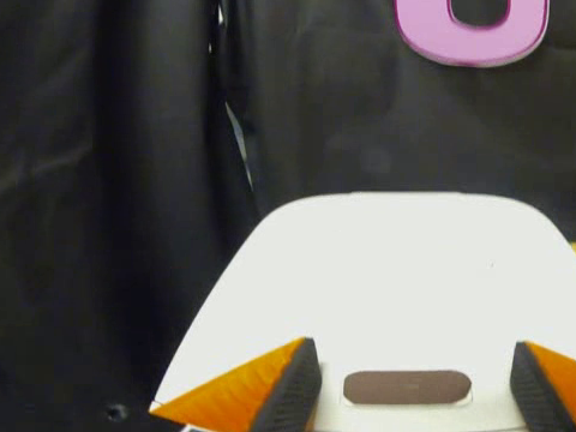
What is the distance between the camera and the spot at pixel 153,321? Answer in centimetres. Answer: 60.7 cm
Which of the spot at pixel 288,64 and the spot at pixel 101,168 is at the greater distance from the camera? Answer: The spot at pixel 288,64
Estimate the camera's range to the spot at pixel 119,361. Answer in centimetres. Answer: 53.1 cm
